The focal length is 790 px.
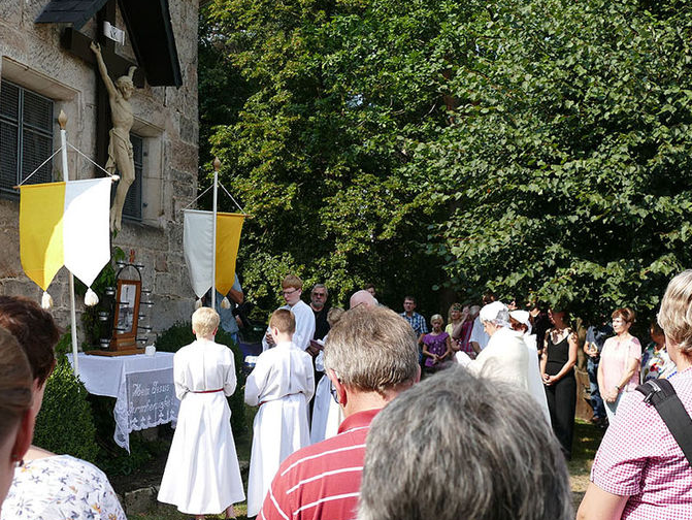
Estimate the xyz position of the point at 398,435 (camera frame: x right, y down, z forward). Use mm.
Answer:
(79, 265, 1179)

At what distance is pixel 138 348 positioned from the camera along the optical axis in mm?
8638

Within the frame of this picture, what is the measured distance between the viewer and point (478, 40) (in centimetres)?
1056

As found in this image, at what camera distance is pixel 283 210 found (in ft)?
59.2

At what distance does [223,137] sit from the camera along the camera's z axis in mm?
18804

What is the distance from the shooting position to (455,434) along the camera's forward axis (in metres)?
1.14

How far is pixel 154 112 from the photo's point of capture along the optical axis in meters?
10.0

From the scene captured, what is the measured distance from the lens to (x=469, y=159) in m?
9.51

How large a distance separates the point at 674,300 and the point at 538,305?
6.87m

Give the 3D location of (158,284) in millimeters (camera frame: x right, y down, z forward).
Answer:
(-2322, 303, 9878)

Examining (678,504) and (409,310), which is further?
(409,310)

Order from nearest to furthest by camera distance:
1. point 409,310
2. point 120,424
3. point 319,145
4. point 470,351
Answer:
point 120,424
point 470,351
point 409,310
point 319,145

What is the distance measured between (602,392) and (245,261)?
39.0 feet

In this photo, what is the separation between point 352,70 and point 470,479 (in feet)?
57.0

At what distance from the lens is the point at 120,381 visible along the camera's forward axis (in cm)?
751

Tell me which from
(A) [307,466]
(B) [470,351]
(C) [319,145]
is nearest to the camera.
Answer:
(A) [307,466]

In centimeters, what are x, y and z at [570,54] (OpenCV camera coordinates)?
(233, -213, 816)

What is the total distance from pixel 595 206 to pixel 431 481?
7.49 m

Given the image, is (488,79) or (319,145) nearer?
(488,79)

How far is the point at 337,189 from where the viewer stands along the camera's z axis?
721 inches

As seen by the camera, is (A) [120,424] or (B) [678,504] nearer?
(B) [678,504]

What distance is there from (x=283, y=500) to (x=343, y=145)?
16.5 meters

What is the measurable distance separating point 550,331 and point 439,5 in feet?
30.8
